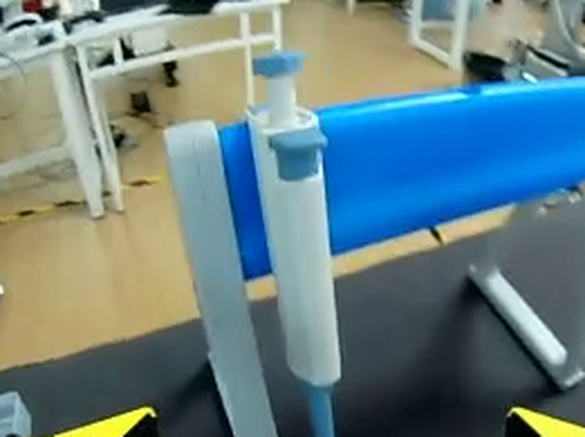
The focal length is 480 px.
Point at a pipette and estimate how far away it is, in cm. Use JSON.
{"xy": [299, 252], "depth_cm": 18.5}
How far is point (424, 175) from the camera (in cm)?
23.0
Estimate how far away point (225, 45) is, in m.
1.59
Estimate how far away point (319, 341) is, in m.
0.21
